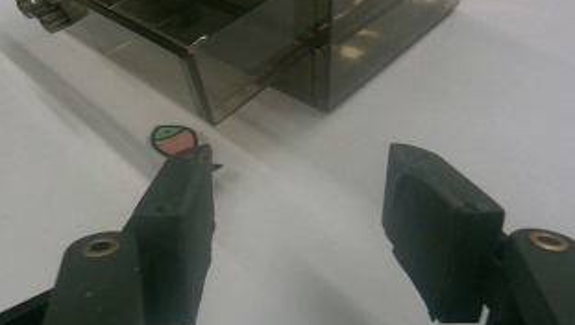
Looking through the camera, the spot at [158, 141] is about 18.7 cm away.
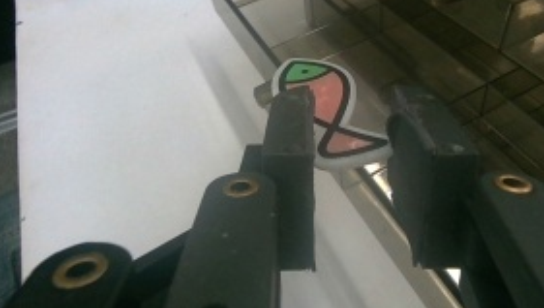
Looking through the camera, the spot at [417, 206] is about 8.1 cm away.
